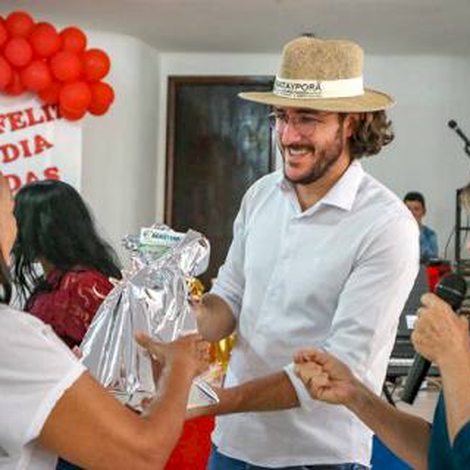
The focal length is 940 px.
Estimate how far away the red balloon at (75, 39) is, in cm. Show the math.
Opposite edges: (60, 39), (86, 39)
True size ≈ 19.4 cm
Size in the image = 86 - 60 = 26 px
Depth = focal length × true size / size in the image = 940 × 19.4 / 26 = 701.4 cm
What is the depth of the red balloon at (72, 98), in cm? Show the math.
Opposite edges: (58, 96), (91, 96)
True size ≈ 25.2 cm
Size in the image = 91 - 58 = 33 px
Depth = focal length × true size / size in the image = 940 × 25.2 / 33 = 717.8 cm
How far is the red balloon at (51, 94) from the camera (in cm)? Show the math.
Opposite edges: (40, 100), (62, 85)
True size ≈ 21.0 cm
Size in the image = √((62 - 40)² + (100 - 85)²) = 27 px
Depth = focal length × true size / size in the image = 940 × 21.0 / 27 = 731.1 cm
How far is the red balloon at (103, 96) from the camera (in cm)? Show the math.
Opposite edges: (101, 81), (101, 115)
True size ≈ 26.7 cm
Size in the image = 115 - 81 = 34 px
Depth = focal length × true size / size in the image = 940 × 26.7 / 34 = 738.2 cm
